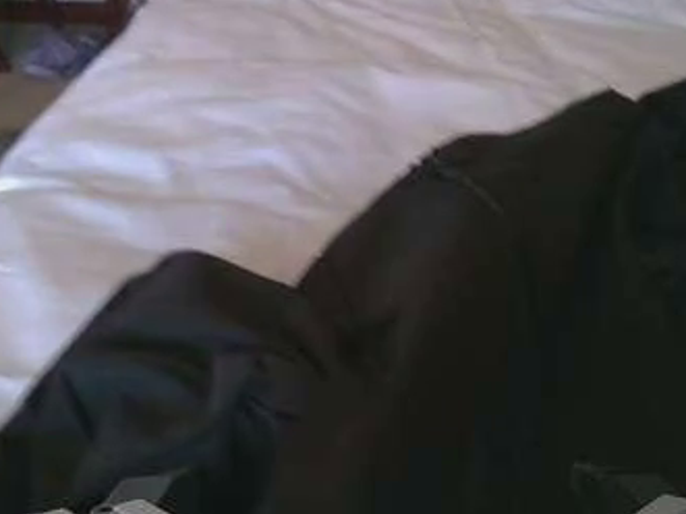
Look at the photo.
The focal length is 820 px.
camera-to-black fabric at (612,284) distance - 38.1 cm
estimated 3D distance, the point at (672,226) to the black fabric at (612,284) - 8.6 cm
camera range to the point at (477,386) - 30.8 cm
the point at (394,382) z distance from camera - 30.2 cm
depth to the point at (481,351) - 32.0 cm
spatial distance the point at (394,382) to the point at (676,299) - 20.0 cm
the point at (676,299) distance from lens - 42.5 cm
